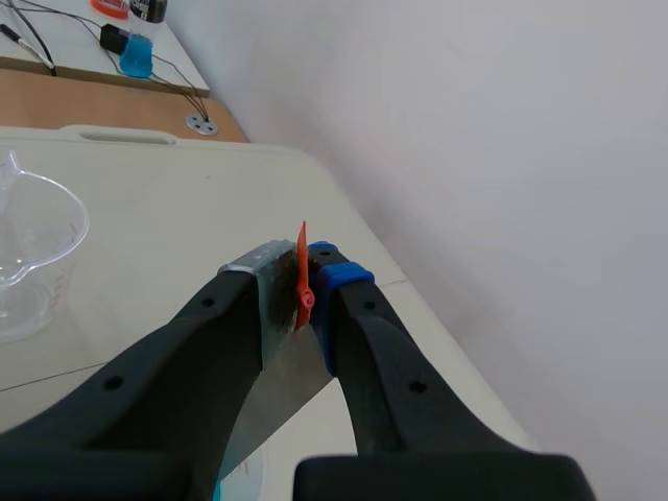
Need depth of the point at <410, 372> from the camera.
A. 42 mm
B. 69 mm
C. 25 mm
B.

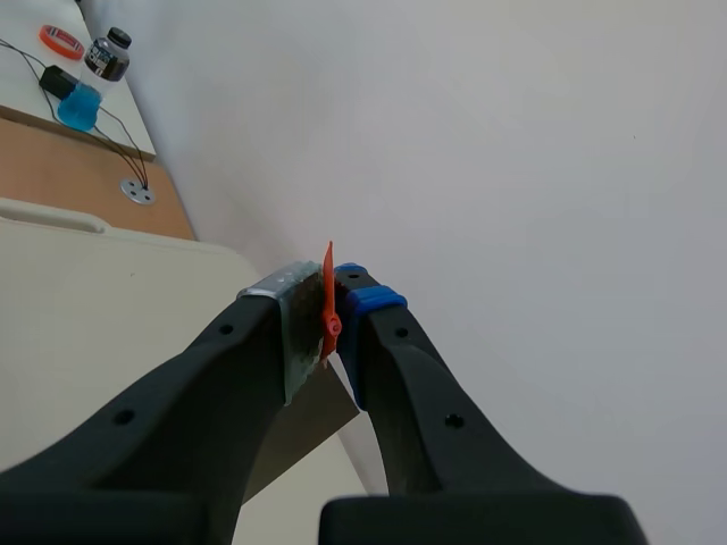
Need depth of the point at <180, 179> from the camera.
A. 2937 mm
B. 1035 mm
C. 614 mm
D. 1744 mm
B.

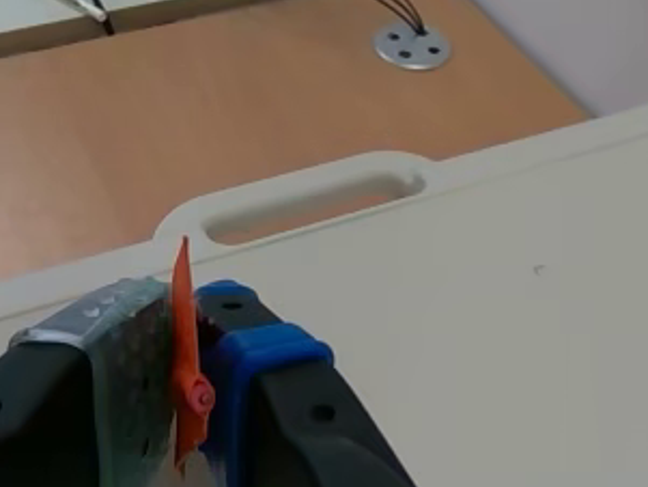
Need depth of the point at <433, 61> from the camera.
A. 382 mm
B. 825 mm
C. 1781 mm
B.

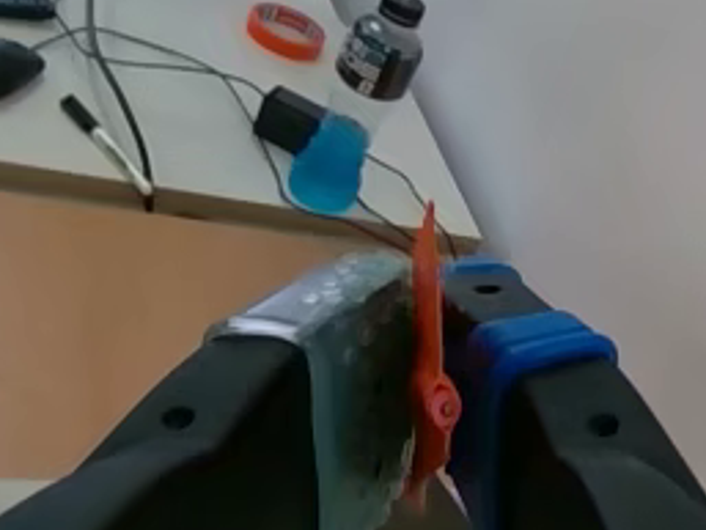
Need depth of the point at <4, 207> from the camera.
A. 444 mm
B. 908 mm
B.

